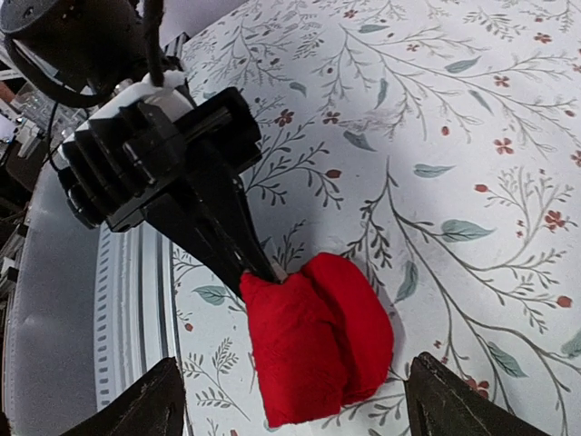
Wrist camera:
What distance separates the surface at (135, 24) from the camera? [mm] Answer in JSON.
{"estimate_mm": 135}
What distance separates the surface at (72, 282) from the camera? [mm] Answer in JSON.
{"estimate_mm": 328}
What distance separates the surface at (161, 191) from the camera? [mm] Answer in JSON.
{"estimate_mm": 143}
